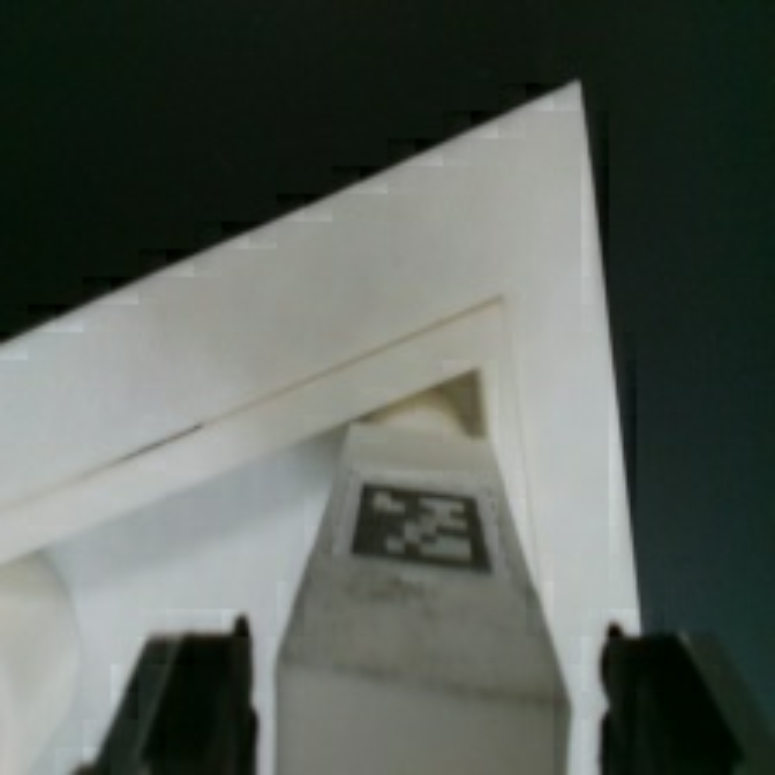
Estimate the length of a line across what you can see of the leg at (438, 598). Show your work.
Real size ~ 3.0 cm
Opposite edges: (295, 598), (538, 598)
Apparent size = 538 - 295 = 243 px
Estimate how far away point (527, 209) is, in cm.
11.4
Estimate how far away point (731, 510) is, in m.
0.146
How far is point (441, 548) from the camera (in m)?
0.081
